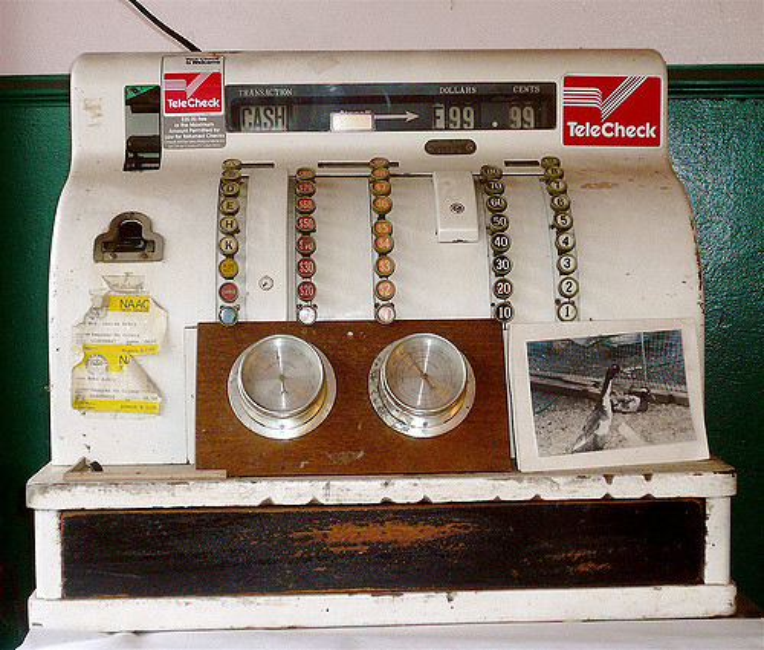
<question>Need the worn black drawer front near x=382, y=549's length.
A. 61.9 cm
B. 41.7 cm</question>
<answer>B</answer>
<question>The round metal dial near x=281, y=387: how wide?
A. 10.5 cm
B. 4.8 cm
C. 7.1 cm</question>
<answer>C</answer>
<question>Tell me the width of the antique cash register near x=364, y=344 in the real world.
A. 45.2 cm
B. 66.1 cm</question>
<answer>A</answer>
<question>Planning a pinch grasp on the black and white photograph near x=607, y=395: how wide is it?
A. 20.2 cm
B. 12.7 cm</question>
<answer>B</answer>
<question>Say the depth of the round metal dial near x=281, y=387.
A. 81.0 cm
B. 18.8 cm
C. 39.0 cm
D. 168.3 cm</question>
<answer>A</answer>
